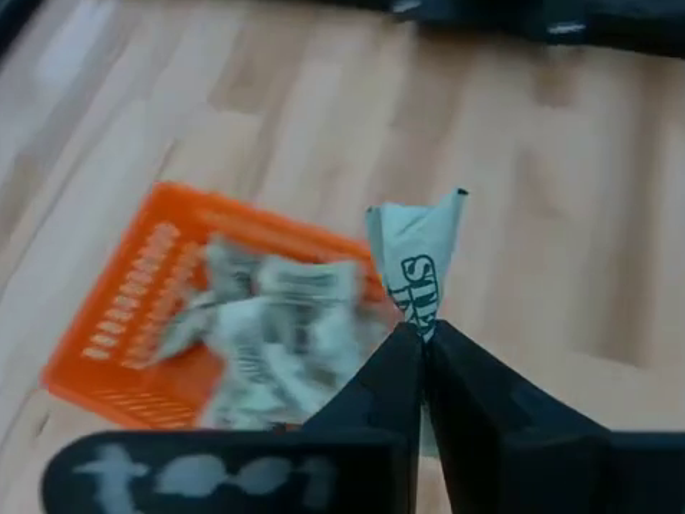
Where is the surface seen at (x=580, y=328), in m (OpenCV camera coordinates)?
(0.131, 0.039, 0.243)

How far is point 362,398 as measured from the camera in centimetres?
6.8

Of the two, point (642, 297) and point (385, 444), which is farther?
point (642, 297)

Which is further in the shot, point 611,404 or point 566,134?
point 566,134

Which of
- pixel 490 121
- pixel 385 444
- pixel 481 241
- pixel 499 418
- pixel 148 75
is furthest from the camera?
pixel 148 75

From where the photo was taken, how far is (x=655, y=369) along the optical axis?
0.749 ft

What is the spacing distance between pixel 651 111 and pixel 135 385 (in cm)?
35.5

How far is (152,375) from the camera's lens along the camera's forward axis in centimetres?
26.7

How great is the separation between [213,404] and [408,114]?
8.58 inches

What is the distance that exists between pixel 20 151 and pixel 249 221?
0.748 feet

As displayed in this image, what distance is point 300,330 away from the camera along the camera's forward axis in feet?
0.740

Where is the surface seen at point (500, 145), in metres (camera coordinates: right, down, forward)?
(0.103, -0.072, 0.294)

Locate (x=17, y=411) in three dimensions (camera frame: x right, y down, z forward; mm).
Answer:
(-186, 89, 284)

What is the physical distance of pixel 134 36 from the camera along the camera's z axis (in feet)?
1.273

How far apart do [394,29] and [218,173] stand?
168 mm

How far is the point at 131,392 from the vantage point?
9.92 inches

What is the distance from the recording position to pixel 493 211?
0.278 m

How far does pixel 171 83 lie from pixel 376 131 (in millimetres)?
164

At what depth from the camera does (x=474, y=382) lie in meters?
0.072

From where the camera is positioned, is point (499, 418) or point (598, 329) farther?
point (598, 329)

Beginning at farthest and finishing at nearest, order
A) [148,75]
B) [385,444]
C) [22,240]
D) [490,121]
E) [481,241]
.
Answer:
[148,75], [22,240], [490,121], [481,241], [385,444]

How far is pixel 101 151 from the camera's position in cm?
34.8

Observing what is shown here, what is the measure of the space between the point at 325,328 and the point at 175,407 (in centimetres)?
9.4
